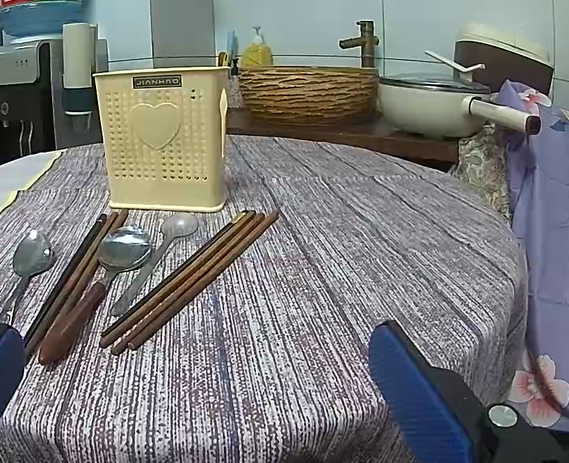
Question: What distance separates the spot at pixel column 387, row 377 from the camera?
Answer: Roughly 10.7 cm

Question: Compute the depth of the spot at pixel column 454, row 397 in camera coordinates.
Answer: Roughly 8.4 cm

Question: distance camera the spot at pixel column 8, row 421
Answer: Roughly 16.5 cm

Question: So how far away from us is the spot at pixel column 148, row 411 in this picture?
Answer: Roughly 19.0 cm

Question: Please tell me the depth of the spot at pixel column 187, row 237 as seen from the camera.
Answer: Roughly 39.1 cm

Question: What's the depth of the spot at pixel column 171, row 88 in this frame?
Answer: Roughly 40.3 cm

